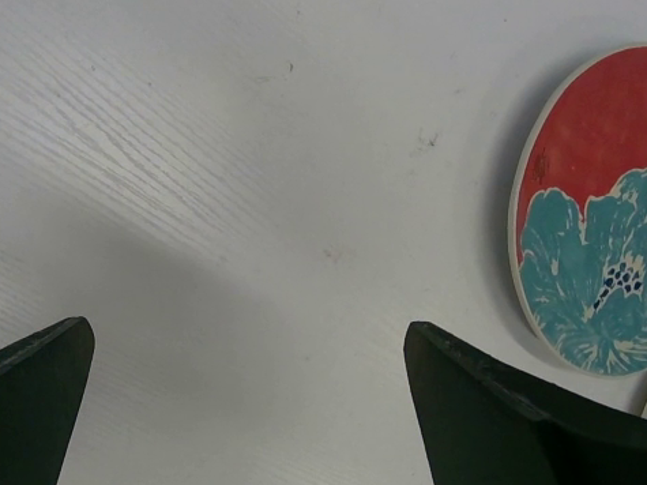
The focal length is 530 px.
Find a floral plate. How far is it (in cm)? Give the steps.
Location: (608, 233)
Edges: (608, 55), (608, 375)
Size in the image = 375 - 55 = 320 px
Physical size: about 20.4 cm
Depth = focal length * physical size / size in the image = 530 * 20.4 / 320 = 33.8 cm
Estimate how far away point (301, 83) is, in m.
0.276
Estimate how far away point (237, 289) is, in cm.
27.8
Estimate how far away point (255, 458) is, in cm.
29.5
